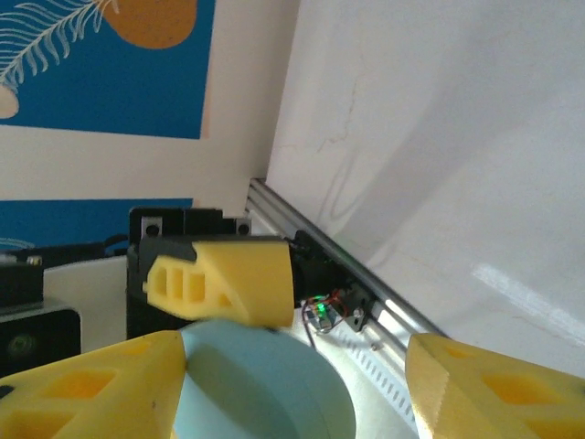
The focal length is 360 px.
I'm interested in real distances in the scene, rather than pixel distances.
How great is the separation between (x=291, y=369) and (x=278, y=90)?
705 millimetres

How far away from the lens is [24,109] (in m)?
0.537

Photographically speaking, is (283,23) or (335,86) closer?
(335,86)

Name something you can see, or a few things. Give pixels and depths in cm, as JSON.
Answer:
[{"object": "case", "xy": [265, 393], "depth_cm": 8.2}]

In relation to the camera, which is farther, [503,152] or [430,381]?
[503,152]

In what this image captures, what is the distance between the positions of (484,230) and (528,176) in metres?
0.065

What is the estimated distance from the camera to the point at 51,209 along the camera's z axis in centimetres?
61.9

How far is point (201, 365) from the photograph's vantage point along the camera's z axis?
0.310 feet

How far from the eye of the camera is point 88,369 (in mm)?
70

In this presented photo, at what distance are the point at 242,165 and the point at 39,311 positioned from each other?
651 millimetres

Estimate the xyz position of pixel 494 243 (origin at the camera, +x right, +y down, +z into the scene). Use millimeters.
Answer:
(201, 24, 353)

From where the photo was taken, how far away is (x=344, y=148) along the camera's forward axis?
1.754 feet

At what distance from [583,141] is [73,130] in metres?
0.666

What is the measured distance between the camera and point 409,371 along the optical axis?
9.1cm

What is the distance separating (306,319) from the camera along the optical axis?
2.069ft

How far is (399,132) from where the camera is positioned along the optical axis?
44.6cm

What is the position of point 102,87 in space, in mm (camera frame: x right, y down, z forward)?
(-303, -213, 575)

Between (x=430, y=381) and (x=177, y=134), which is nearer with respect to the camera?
(x=430, y=381)
